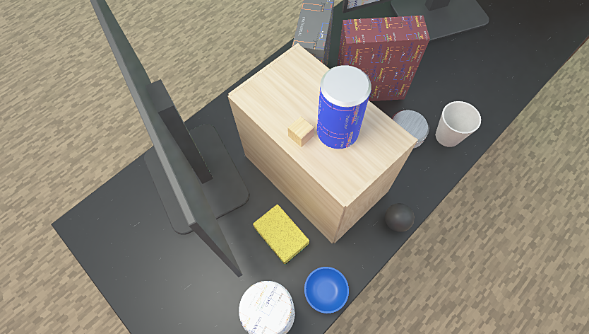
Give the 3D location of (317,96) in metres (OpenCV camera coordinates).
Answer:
(0.038, -0.117, 0.618)

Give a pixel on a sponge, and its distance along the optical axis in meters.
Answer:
(281, 234), 0.712 meters

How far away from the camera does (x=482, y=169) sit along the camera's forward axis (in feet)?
4.860

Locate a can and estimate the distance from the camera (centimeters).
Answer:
(342, 105), 46.8 centimeters

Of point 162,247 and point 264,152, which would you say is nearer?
point 264,152

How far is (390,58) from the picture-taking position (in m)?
0.745

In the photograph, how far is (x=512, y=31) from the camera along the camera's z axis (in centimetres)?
96.2

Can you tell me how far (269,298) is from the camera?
1.866ft

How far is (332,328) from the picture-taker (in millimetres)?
1242

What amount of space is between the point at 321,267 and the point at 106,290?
411 mm

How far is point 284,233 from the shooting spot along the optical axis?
0.712 meters

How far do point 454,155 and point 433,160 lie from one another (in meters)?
0.050

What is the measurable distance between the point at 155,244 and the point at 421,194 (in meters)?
0.553

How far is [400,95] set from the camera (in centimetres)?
86.4

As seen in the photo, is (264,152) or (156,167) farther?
(156,167)

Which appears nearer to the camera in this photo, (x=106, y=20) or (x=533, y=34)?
(x=106, y=20)

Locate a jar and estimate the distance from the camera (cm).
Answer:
(267, 310), 56.2 cm

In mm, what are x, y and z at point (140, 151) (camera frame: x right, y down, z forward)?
(-639, -63, 1540)

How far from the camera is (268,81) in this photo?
24.92 inches

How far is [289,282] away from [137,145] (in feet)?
3.653

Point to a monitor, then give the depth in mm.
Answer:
(214, 151), 815 mm
